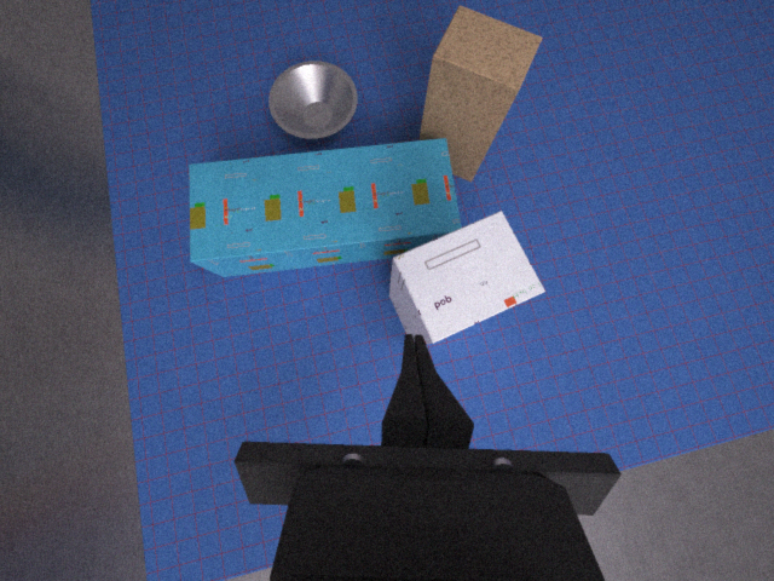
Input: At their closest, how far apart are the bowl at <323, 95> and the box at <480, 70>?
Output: about 7.1 cm
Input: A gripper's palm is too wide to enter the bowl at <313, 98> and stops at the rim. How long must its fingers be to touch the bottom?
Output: about 2.2 cm
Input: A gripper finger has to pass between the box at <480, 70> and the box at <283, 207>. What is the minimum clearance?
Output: about 0.5 cm
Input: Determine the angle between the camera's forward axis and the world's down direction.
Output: about 10 degrees
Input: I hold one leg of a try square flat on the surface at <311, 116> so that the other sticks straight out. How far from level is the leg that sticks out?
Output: about 89 degrees
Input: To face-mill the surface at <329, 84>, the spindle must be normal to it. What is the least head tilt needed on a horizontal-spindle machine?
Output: about 47 degrees
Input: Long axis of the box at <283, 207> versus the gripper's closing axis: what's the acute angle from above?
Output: about 9 degrees
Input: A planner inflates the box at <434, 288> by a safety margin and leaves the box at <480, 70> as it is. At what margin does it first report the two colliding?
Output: about 9.2 cm
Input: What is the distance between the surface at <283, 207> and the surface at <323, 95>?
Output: about 15.9 cm
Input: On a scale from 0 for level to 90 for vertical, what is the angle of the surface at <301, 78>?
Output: about 44 degrees
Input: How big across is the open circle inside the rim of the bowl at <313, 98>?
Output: about 7.9 cm
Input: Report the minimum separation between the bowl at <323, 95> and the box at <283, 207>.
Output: about 3.5 cm
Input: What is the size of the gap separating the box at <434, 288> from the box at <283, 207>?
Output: about 1.6 cm
